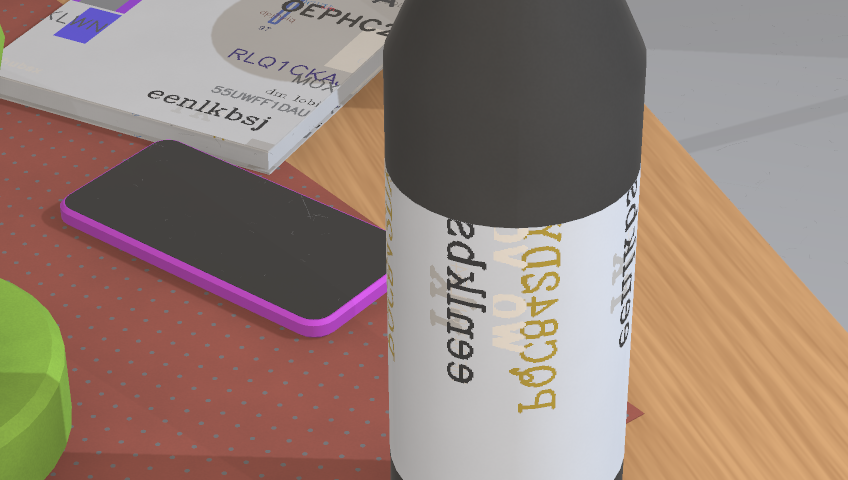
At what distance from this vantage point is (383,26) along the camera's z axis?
1.015 metres

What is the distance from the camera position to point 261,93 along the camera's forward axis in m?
0.966

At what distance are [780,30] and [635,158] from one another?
2320 mm

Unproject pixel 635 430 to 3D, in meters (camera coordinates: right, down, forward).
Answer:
(0.075, 0.068, 0.794)

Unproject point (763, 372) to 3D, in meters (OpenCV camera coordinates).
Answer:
(0.125, 0.049, 0.821)

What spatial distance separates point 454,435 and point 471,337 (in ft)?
0.129

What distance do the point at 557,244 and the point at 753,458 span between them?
180 millimetres

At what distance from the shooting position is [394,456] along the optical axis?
71.3 cm

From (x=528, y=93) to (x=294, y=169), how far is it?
0.338 metres

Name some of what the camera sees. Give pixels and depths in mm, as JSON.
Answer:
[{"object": "phone", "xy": [236, 236], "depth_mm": 881}]

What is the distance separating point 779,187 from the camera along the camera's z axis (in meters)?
2.605

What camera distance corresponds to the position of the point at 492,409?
669 millimetres

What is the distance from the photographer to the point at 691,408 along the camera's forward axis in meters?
0.804

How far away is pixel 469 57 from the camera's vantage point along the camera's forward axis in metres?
0.611

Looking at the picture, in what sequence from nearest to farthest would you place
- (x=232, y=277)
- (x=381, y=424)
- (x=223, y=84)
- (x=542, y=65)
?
(x=542, y=65), (x=381, y=424), (x=232, y=277), (x=223, y=84)

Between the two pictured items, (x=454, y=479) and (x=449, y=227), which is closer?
(x=449, y=227)

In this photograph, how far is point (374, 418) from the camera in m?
0.799

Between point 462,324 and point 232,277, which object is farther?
point 232,277
